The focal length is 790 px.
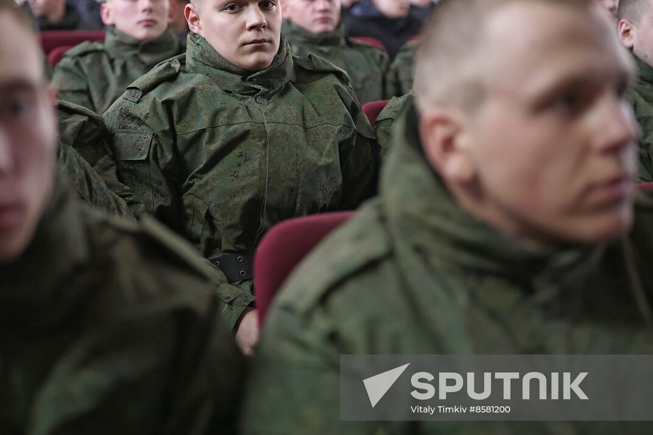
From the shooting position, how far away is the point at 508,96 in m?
0.87

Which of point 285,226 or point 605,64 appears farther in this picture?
point 285,226

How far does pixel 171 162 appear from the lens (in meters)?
2.08

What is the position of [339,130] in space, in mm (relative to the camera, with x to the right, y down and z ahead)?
(34, -237, 2160)

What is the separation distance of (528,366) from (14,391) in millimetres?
575

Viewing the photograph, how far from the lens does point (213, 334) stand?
0.94 metres

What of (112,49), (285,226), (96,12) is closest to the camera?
(285,226)

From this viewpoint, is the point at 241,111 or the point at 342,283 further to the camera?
the point at 241,111

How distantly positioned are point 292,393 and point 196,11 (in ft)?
5.47

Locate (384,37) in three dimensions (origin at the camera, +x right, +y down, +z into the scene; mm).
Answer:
(393, -1226, 5357)

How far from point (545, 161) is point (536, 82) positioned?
0.28 feet

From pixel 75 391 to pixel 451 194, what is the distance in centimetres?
49

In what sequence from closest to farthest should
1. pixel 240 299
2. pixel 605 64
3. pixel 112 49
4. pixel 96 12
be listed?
pixel 605 64
pixel 240 299
pixel 112 49
pixel 96 12

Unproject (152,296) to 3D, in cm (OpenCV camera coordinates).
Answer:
(-20, 9, 91)

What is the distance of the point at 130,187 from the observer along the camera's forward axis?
2029 mm

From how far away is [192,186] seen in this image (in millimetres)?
2101

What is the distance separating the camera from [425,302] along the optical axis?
0.91 m

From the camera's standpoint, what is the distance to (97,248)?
93cm

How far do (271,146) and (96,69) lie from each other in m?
1.60

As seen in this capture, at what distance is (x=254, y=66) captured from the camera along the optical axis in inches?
85.0

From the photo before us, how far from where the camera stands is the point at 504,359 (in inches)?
35.7

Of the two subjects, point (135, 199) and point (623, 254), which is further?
point (135, 199)

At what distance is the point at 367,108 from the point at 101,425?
5.66 ft
